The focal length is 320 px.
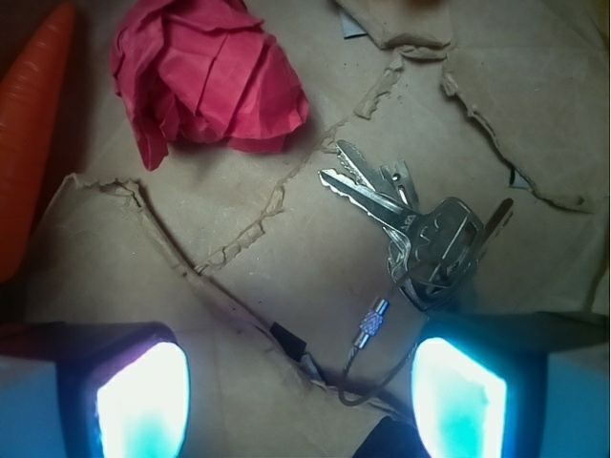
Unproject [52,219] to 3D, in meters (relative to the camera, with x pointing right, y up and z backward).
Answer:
(-0.086, 0.005, -0.109)

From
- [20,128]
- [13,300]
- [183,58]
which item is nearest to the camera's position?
[183,58]

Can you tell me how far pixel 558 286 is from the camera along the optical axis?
10.3 cm

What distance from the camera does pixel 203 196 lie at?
11.3 cm

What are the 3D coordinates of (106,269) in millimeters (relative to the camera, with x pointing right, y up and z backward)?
(-67, -13, -112)

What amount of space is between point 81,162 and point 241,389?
0.332 feet

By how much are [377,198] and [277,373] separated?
0.069 m

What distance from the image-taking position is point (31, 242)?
10.8cm

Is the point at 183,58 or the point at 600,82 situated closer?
the point at 183,58

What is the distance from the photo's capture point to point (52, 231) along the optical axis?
110 millimetres

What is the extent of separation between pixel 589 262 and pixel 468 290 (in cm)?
4.5

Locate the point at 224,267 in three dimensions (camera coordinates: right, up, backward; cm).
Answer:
(-2.3, -1.2, -11.2)

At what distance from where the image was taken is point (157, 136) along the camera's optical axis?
0.085 m

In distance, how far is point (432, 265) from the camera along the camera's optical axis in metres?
0.104

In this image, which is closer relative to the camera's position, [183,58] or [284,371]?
[183,58]

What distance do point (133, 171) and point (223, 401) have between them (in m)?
0.089

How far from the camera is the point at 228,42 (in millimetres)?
71

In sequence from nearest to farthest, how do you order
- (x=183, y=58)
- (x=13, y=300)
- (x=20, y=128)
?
(x=183, y=58) < (x=20, y=128) < (x=13, y=300)

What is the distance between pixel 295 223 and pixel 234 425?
0.074 m

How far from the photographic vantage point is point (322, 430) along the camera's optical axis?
0.105 metres

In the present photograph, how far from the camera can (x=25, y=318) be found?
115 mm

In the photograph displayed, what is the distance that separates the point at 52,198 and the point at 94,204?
1.6 centimetres
